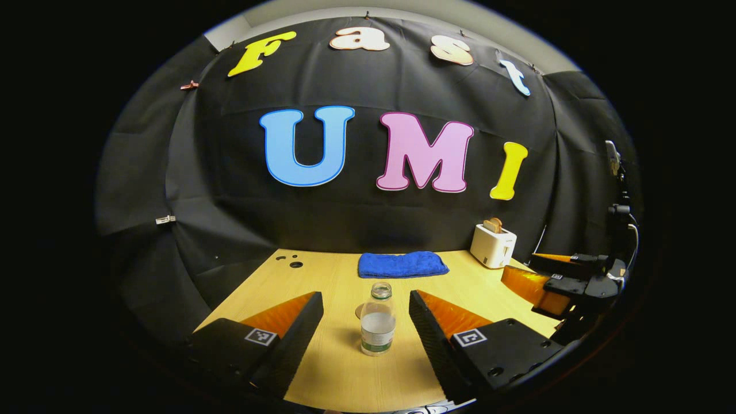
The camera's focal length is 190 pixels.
How far does the camera sit from the spot at (489, 152), in millimeters? Reply in plain English.
The spot at (489, 152) appears at a camera distance of 561 mm.

So how far is the spot at (310, 250) from the spot at (325, 152), in millimeters? Reply in plain English.
Straight-line distance, the spot at (310, 250) to the spot at (325, 152): 423 mm.

Find the distance between the spot at (328, 102) and the camera. Use millimeters. Reply in plain English.
The image puts the spot at (328, 102) at a depth of 489 mm.

From the camera, how far is the spot at (314, 318), in millimeters? Reply in plain English.
From where the picture was taken, the spot at (314, 318) is about 117 mm away.

If you measured from the camera, would the spot at (310, 250) or the spot at (325, 152) be closer? Reply in plain English.
Between the spot at (310, 250) and the spot at (325, 152), the one closer to the camera is the spot at (325, 152).

What depth would a depth sensor at the camera report for the spot at (413, 205), in millimeters? Reply in plain English.
Relative to the camera, the spot at (413, 205) sits at a depth of 620 mm.

distance from camera to the spot at (248, 228), in millimeters? Reply in plain English.
The camera sees the spot at (248, 228) at a depth of 597 mm.

